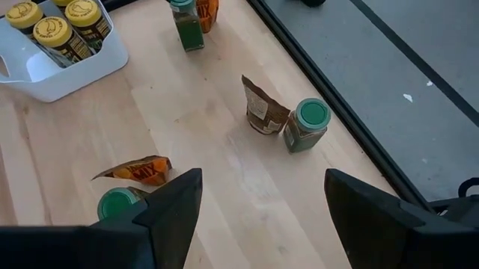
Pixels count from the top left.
Q: If you number the objects in this photo along a horizontal line so that the yellow-lidded spice jar at (85,18) gets a smaller number than the green-lidded jar at (308,120), do you start counting from the left or right?
A: Left
Q: If a person described the yellow-lidded spice jar at (85,18) as being to the left of the green-lidded jar at (308,120) here, did they get it right?
A: Yes
Q: If you crop this photo from the top edge downward, is the yellow-lidded spice jar at (85,18) the last of the two to be cut away, compared with the brown packet at (266,113)?
A: No
Q: Discarding the one that sits lower in the picture, which of the yellow-lidded spice jar at (85,18) or the green-lidded jar at (308,120) is kept?
A: The yellow-lidded spice jar
